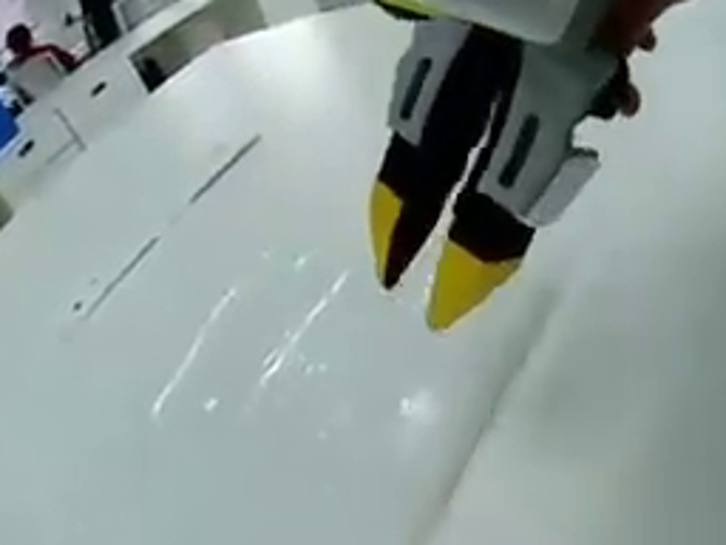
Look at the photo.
- The point at (4,194) or the point at (143,512): which one is nearer the camera?
= point at (143,512)
- Is the point at (526,279) or is the point at (12,180) the farther one from the camera?
= point at (12,180)
- how far is the point at (458,466) from the point at (526,279) in real life
Use m. A rough figure will do. Number only.
= 0.12
- Tell me how much more distant the point at (77,327) is than the point at (636,430). Use m. A rough figure will do. Number only.
= 0.30
- Report the point-to-point distance between the point at (636,430) and the point at (4,194). Use m. A rough figure will do. Number only.
= 2.55
- Please report the distance between the lens and the point at (458,466). Use m. A rough figure will do. Number only.
= 0.25
- Using depth, how far is the point at (12,180) from the point at (143,512) (m)? A rough figure will do. Number only.
= 2.33
